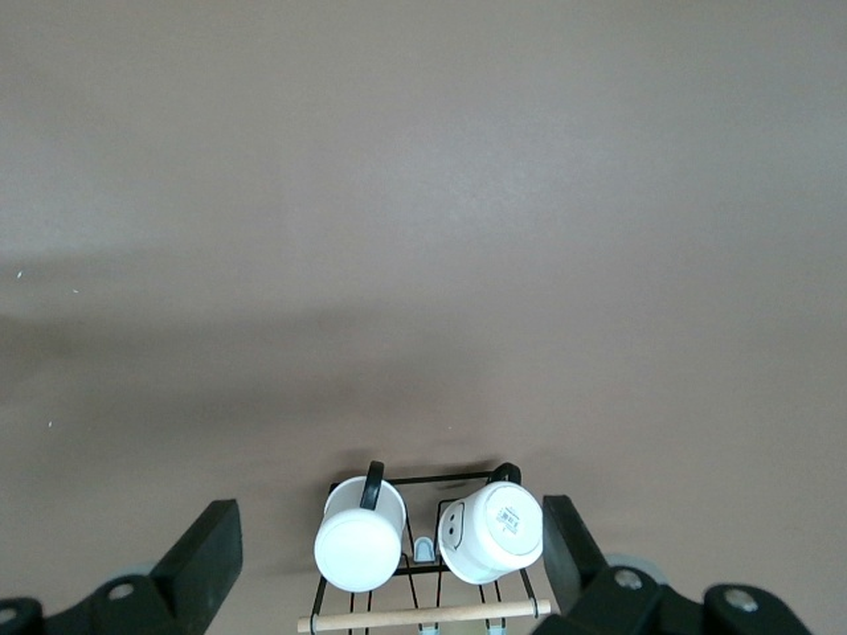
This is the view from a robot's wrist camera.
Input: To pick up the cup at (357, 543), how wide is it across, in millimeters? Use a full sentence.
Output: The estimated width of the cup at (357, 543) is 79 mm.
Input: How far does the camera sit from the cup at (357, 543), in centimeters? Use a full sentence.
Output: The estimated depth of the cup at (357, 543) from the camera is 50.4 cm.
